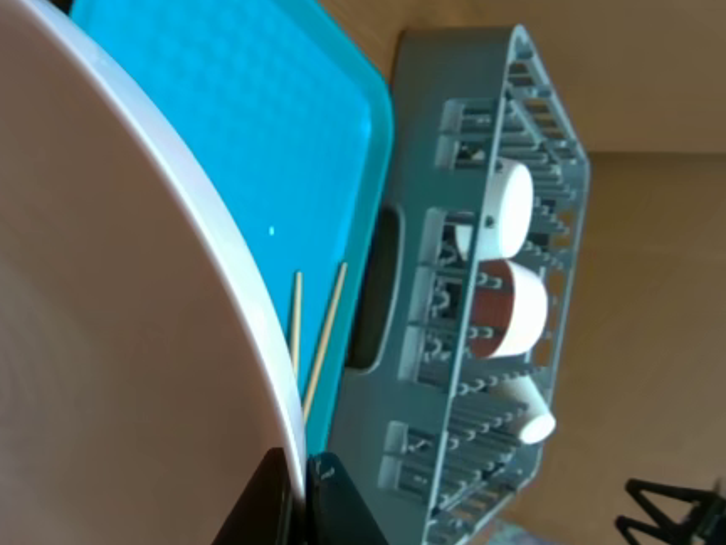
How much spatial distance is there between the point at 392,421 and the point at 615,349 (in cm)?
76.3

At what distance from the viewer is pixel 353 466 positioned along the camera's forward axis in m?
0.492

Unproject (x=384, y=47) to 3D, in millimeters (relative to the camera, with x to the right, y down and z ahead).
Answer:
(17, -199, 492)

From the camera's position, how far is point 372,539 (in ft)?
0.208

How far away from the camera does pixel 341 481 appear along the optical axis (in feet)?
0.257

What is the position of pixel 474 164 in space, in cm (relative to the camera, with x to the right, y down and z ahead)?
(9.3, -9.2, 47.7)

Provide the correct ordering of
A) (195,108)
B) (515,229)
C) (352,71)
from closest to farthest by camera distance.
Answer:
(195,108) < (352,71) < (515,229)

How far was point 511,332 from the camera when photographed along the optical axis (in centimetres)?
58.8

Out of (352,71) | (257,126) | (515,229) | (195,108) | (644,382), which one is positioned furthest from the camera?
(644,382)

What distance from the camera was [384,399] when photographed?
487 millimetres

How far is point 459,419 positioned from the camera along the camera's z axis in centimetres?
62.0

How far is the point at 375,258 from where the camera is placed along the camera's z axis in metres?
0.510

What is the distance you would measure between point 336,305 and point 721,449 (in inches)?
34.22

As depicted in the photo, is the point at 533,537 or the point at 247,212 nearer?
the point at 247,212

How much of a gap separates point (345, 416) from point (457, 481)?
16.9 centimetres

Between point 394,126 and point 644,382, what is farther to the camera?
point 644,382

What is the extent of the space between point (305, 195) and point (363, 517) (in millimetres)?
354

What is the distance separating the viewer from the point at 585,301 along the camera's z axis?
1133 mm

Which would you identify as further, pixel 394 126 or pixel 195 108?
pixel 394 126

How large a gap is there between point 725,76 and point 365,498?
2.277ft

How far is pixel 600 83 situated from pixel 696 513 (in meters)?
0.558

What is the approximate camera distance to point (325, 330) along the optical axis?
1.491 ft

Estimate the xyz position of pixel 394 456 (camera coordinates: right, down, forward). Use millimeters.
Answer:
(26, 160, 479)
